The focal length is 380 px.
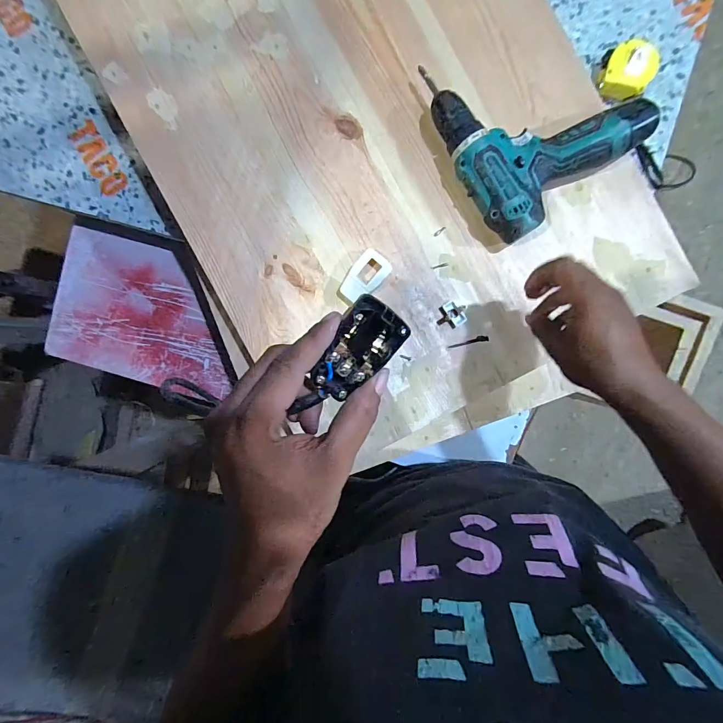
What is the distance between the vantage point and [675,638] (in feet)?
0.607

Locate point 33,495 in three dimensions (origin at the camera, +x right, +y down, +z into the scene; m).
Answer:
(-0.484, 0.198, 0.556)

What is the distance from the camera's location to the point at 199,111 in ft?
1.552

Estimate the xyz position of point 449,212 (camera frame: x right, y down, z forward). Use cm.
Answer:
(10.7, -18.2, 45.9)

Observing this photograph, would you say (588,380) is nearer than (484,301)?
Yes

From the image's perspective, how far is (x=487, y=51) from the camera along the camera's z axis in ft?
1.484

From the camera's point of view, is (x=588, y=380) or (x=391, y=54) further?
(x=391, y=54)

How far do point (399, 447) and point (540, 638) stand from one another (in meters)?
0.315

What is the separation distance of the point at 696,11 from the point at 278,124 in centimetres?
59.1

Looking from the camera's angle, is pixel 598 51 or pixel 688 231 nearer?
pixel 598 51

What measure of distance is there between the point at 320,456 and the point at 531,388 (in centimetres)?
38.7

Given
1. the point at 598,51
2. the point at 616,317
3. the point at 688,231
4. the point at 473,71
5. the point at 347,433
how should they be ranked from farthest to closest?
1. the point at 688,231
2. the point at 598,51
3. the point at 473,71
4. the point at 616,317
5. the point at 347,433

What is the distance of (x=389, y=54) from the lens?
17.99 inches

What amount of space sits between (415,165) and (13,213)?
6.035 ft

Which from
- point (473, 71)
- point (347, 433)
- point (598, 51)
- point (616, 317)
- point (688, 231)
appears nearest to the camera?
point (347, 433)

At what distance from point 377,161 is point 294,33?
0.190 metres

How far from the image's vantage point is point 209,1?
46.7 centimetres

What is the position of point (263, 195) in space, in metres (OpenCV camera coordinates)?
(-0.123, -0.207, 0.469)

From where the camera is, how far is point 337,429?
20.6 cm

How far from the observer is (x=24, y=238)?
1.558 meters

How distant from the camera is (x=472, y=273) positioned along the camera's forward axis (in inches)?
18.09

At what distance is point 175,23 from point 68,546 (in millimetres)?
733

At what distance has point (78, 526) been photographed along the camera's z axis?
56.1cm
